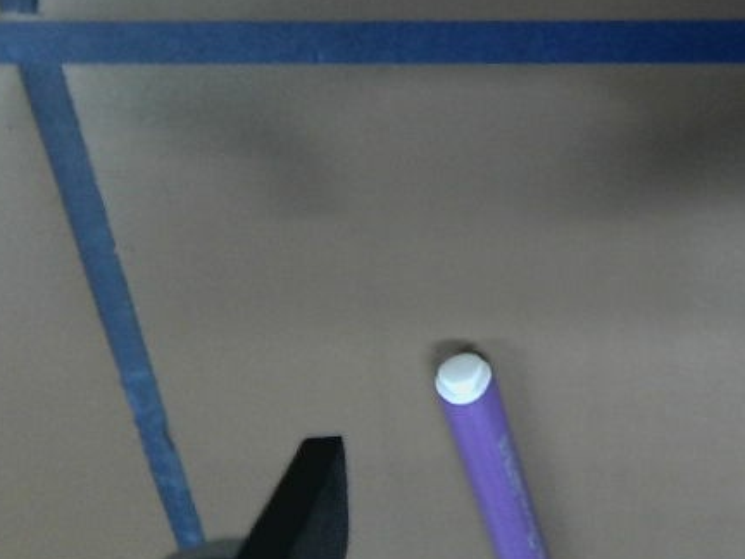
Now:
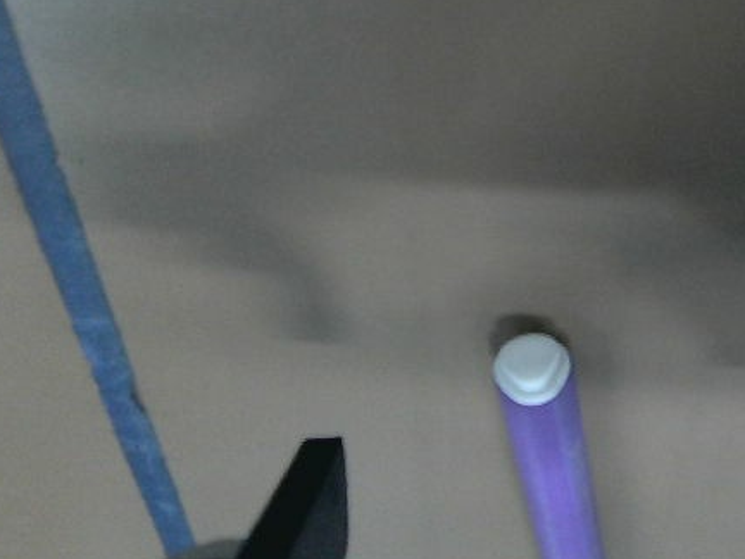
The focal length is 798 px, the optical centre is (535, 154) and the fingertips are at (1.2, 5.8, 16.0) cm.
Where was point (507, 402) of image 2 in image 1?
[448, 405]
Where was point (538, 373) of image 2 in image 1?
[467, 379]
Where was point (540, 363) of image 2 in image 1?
[468, 372]
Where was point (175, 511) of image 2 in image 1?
[196, 538]
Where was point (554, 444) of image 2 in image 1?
[487, 438]
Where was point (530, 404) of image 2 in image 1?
[464, 403]
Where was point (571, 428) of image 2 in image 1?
[499, 424]
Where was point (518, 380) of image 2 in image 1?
[453, 387]
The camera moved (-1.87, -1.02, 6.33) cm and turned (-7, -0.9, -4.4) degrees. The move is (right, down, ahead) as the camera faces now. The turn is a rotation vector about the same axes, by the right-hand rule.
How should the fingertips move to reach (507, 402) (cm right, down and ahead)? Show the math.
Match in image 1: (448, 405)
Lens distortion: small
Without the rotation = (448, 405) rotated by (7, 0.9, 4.4) degrees = (448, 294)
Shift in y = 294 - 402 = -108 px
Pixels from centre = 294 - 154 = 140 px
Depth = (focal length × move down - pixels from centre × move ahead) / shift = (798 × (-1.02) - 140 × 6.33) / (-108) = (-813.96 - 886.2) / (-108) = -1700.16 / (-108) = 15.7 cm
Right of the camera = (x - centre x) × depth / focal length = (507 - 535) × 15.7 / 798 = -0.6 cm
Down from the camera = (y - centre y) × depth / focal length = (402 - 154) × 15.7 / 798 = 4.9 cm
Offset = (right, down, depth) - fingertips = (-0.6, 4.9, 15.7) - (1.2, 5.8, 16.0) = (-1.8, -0.9, -0.3) cm
Between the fingers? maybe
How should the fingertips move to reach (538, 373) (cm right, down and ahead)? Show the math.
Match in image 1: (467, 379)
Lens distortion: small
Without the rotation = (467, 379) rotated by (7, 0.9, 4.4) degrees = (468, 271)
Shift in y = 271 - 373 = -102 px
Pixels from centre = 271 - 154 = 117 px
Depth = (focal length × move down - pixels from centre × move ahead) / shift = (798 × (-1.02) - 117 × 6.33) / (-102) = (-813.96 - 740.61) / (-102) = -1554.57 / (-102) = 15.2 cm
Right of the camera = (x - centre x) × depth / focal length = (538 - 535) × 15.2 / 798 = 0.1 cm
Down from the camera = (y - centre y) × depth / focal length = (373 - 154) × 15.2 / 798 = 4.2 cm
Offset = (right, down, depth) - fingertips = (0.1, 4.2, 15.2) - (1.2, 5.8, 16.0) = (-1.1, -1.6, -0.8) cm
Between the fingers? maybe
